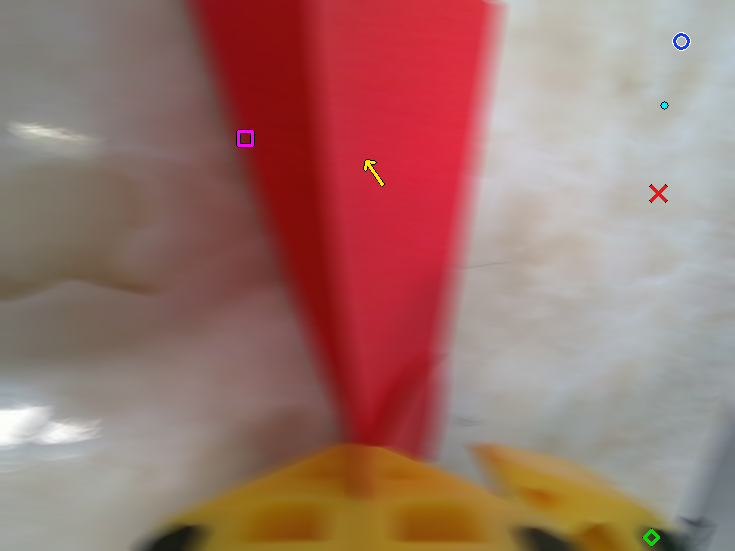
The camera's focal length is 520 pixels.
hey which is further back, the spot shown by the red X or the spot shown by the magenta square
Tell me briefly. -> Probably the spot shown by the red X.
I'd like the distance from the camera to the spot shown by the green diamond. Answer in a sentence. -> Its depth is about 9.3 cm.
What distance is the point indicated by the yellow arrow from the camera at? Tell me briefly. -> 12.2 cm.
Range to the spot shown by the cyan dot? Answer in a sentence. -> The camera is 23.6 cm from the spot shown by the cyan dot.
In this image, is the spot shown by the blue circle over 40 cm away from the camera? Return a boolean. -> False
